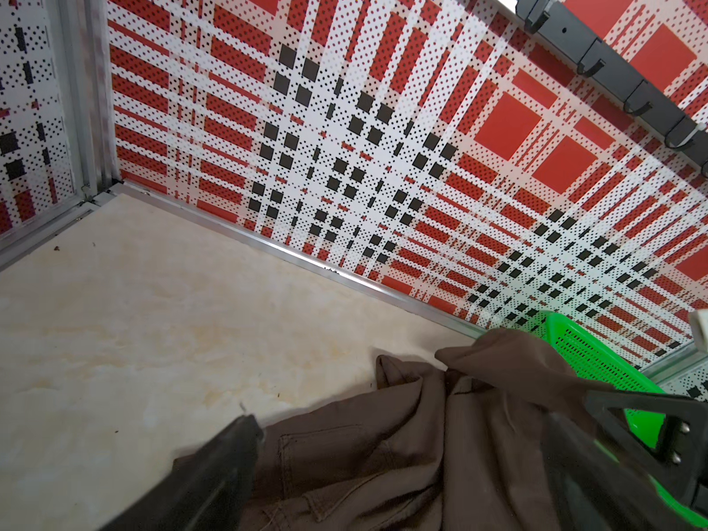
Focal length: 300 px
Input: quick check: the trousers located at (382, 459) left or right of the tool tip
Output: left
Input: Question for the scene: gripper goes 90 millimetres ahead in its facing direction — is the trousers located at (382, 459) still beyond it?
Output: yes
